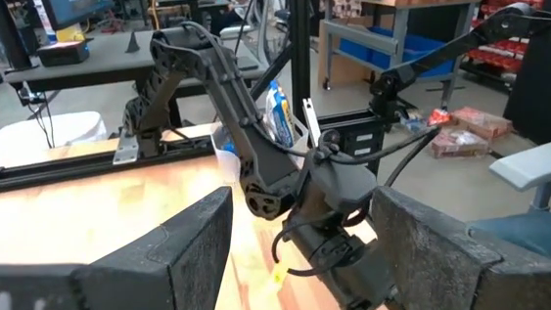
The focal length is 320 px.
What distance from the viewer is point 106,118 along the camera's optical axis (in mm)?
2924

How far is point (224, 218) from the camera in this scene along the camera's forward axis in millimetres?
92

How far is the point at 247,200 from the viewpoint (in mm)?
389

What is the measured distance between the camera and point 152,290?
0.171ft

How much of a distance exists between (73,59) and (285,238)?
96.8 centimetres

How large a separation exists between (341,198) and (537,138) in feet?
8.661

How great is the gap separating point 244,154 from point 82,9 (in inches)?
36.55

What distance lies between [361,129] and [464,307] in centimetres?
79.9

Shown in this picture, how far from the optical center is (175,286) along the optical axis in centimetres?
6.1

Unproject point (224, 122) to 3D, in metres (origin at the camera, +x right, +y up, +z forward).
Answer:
(-0.065, 0.041, 0.405)

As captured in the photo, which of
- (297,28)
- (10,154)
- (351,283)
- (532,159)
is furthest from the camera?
(10,154)

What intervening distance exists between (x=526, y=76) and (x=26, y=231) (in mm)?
2912

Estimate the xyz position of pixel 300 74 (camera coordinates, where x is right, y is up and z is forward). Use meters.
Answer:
(0.058, 0.182, 0.717)

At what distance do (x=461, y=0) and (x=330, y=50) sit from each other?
1.308m

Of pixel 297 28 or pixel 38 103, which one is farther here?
pixel 38 103

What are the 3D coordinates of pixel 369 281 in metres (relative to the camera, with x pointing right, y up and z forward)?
(0.084, -0.112, 0.282)

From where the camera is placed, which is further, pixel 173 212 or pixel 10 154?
pixel 10 154

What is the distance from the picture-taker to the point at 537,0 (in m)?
2.746

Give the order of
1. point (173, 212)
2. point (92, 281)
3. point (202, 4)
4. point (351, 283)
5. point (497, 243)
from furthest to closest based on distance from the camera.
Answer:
1. point (202, 4)
2. point (173, 212)
3. point (351, 283)
4. point (497, 243)
5. point (92, 281)

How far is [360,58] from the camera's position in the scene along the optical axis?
2.981 meters

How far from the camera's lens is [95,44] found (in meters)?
1.201

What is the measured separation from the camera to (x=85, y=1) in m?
0.999
